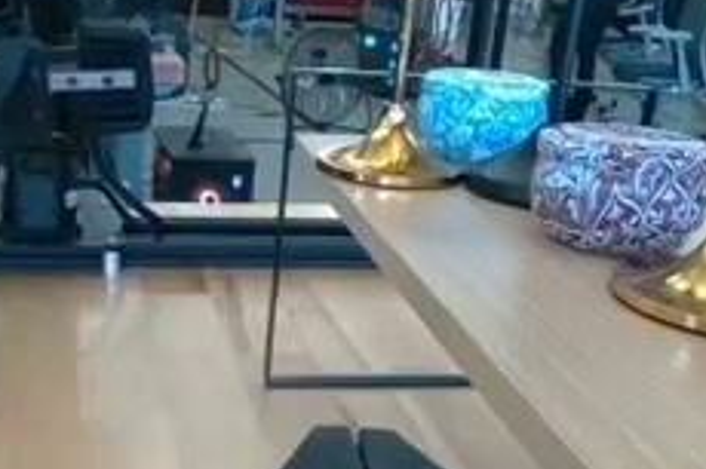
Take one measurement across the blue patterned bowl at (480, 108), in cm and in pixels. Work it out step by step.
Physical size ≈ 5.7 cm
Opposite edges: (418, 118), (544, 118)
Size in the image = 544 - 418 = 126 px
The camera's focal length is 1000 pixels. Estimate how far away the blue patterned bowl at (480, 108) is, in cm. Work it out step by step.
Distance from the camera = focal length * physical size / size in the image = 1000 * 5.7 / 126 = 45.2 cm
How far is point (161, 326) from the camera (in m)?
0.649
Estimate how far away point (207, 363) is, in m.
0.596
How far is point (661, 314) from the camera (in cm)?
28.7
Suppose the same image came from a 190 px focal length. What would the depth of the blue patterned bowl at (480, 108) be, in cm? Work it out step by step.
Distance from the camera = focal length * physical size / size in the image = 190 * 5.7 / 126 = 8.6 cm
